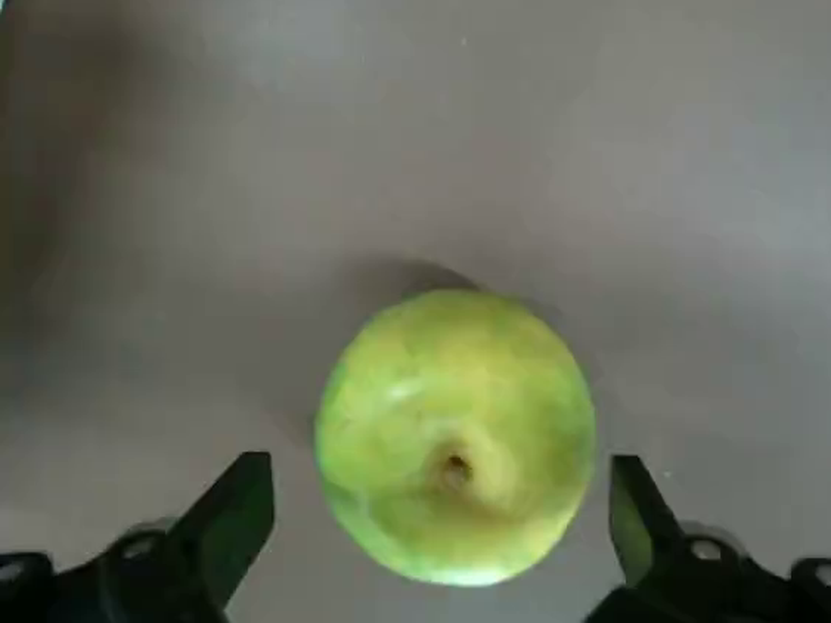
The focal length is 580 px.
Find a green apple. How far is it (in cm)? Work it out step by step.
Pixel: (453, 422)
Endpoints: (454, 290), (454, 583)
Size in pixels = 583 − 290 = 293 px
Real size ≈ 7.8 cm
Distance from the camera = focal length × real size ÷ size in pixels = 580 × 7.8 ÷ 293 = 15.4 cm
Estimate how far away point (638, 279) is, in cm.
20.2
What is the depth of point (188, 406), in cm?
20.8
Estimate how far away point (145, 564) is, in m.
0.09
